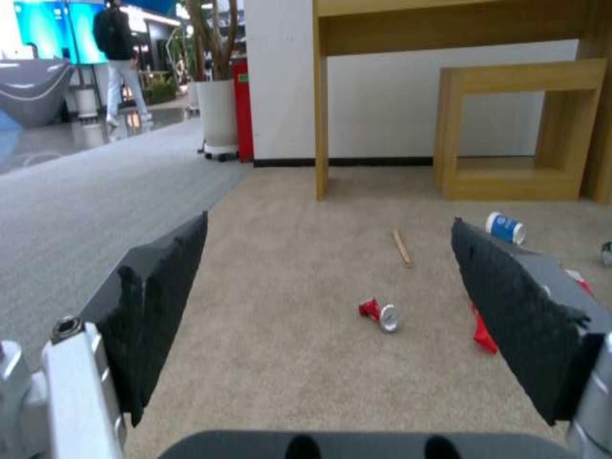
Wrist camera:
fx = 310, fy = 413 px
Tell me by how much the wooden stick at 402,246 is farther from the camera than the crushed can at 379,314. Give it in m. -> about 0.32 meters
